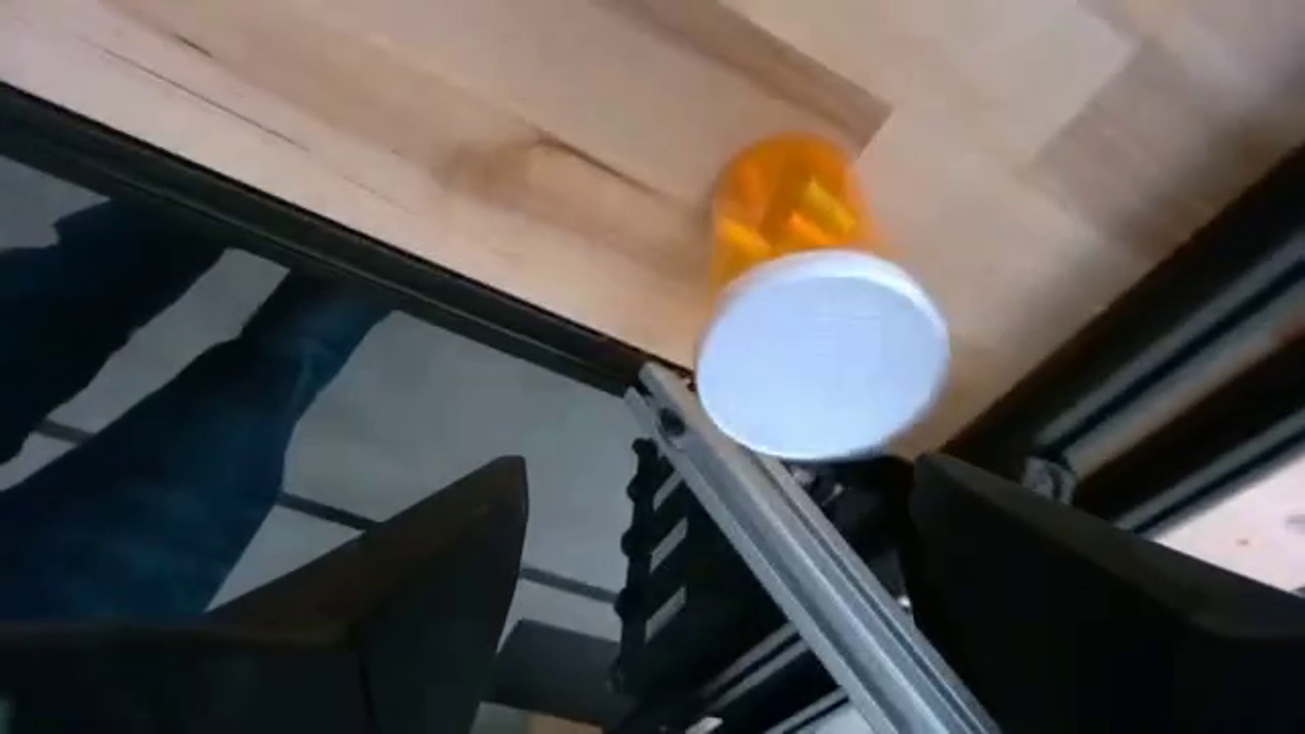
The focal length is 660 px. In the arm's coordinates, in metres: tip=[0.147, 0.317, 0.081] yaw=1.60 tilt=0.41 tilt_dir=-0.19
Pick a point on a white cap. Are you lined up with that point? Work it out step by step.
White cap: at (806, 306)
Going straight down, the gripper lands at: (732, 397)
Gap right in the image: about 0.011 m
Gap up in the image: about 0.021 m
Image right, in the arm's axes = (cos(yaw), sin(yaw)) = (cos(1.60), sin(1.60)) = (-0.029, 1.000)
Image up, in the arm's axes = (-sin(yaw), cos(yaw)) = (-1.000, -0.029)
Move = gap right * image right + gap up * image up = 0.011 * (-0.029, 1.000) + 0.021 * (-1.000, -0.029) = (-0.021, 0.010) m
New position = tip + move = (0.147, 0.317) + (-0.021, 0.010) = (0.126, 0.327) m
Length of the move = sqrt((-0.021)^2 + 0.010^2) = 0.023 m
Lined up (within 0.02 m)? 0.023 >= 0.02, so no
